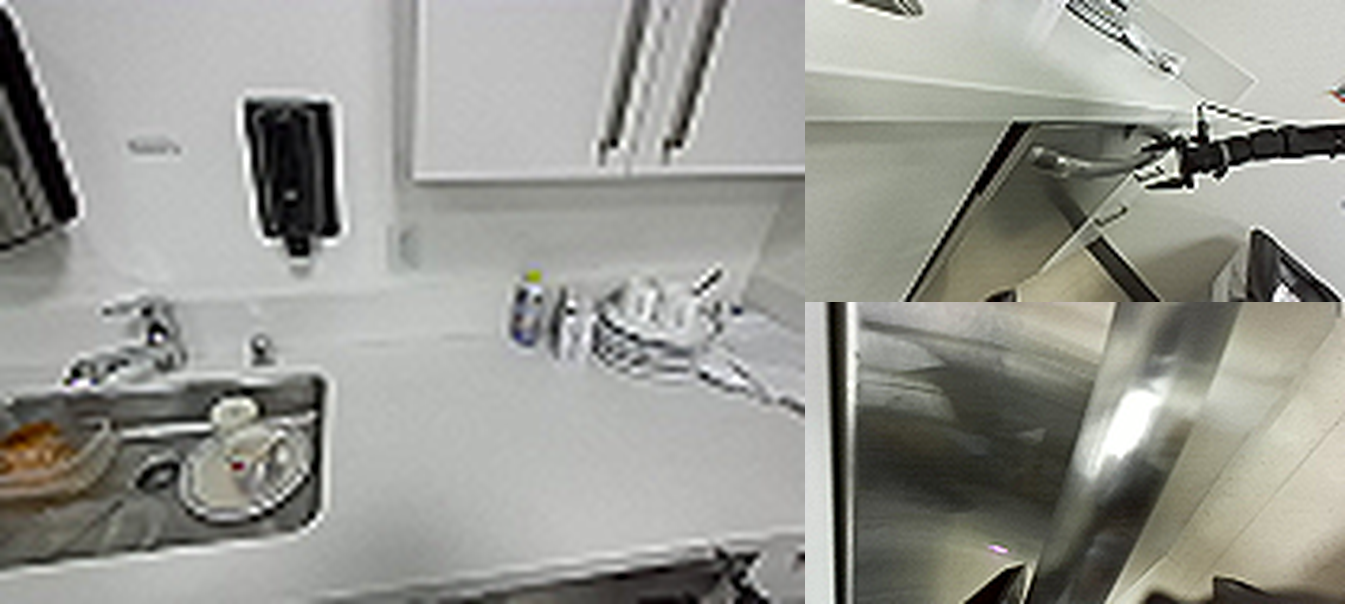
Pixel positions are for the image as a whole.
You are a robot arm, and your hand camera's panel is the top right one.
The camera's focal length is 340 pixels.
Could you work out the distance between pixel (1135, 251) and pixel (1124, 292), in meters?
Around 0.209 meters, point to point.
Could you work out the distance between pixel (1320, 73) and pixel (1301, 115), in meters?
Around 0.147 meters, point to point.
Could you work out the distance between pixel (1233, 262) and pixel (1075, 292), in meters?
Around 0.623 meters, point to point.
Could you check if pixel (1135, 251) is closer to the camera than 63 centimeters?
No
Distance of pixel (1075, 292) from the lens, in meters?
It's 1.395 meters away.
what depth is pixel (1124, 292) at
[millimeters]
1571 millimeters.
